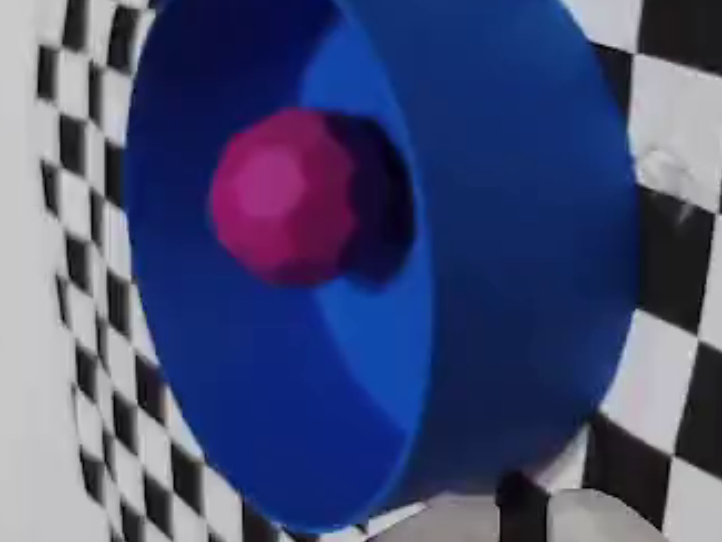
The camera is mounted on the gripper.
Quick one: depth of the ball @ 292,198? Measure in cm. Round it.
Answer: 21 centimetres
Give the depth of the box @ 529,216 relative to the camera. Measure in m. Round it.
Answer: 0.17 metres
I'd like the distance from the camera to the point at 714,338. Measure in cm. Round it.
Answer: 18 centimetres
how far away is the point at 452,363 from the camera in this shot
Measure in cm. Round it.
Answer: 17 centimetres
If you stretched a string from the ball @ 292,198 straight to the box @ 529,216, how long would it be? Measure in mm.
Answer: 58 millimetres
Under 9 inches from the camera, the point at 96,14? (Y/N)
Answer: N
